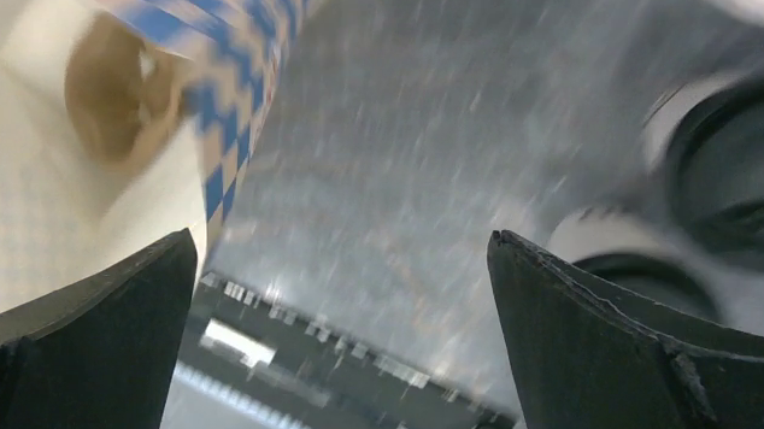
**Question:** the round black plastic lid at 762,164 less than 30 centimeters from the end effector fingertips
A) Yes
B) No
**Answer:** A

